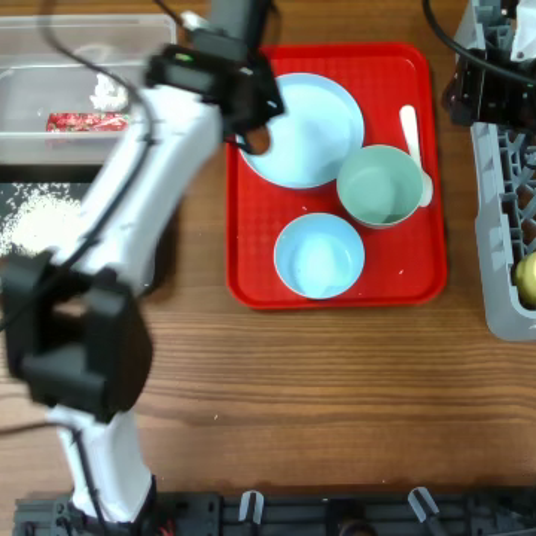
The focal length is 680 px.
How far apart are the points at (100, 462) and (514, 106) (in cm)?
48.0
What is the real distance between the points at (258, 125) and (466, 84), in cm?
23.8
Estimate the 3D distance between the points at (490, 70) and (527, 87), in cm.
4.6
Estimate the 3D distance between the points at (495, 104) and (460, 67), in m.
0.049
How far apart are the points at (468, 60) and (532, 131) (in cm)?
9.1
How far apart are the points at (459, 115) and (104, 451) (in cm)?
43.7
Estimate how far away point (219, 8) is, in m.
0.615
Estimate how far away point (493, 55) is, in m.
0.613
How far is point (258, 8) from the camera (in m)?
0.636
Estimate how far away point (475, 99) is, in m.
0.619
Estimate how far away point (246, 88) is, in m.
0.610
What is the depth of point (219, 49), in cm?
62.1
